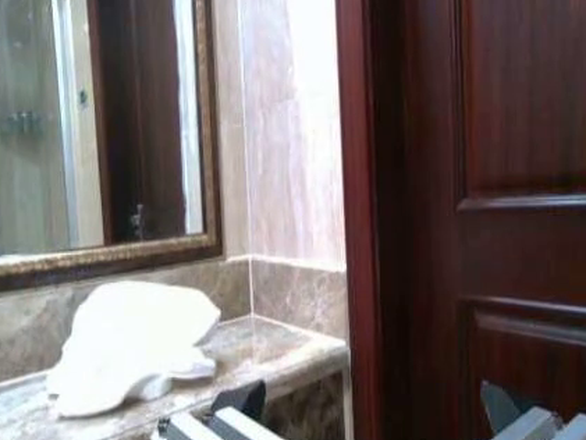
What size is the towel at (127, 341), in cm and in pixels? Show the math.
Actual size ≈ 27.6 cm
Edges: (59, 361), (219, 316)
Apparent size = √((219 − 59)² + (361 − 316)²) = 166 px
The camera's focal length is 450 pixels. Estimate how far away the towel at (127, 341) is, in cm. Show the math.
Distance from the camera = focal length × actual size ÷ apparent size = 450 × 27.6 ÷ 166 = 74.8 cm
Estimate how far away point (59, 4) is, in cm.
215.7
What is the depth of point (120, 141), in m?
1.922
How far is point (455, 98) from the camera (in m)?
0.856
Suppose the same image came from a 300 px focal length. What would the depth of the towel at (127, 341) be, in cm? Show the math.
Distance from the camera = focal length × actual size ÷ apparent size = 300 × 27.6 ÷ 166 = 49.9 cm
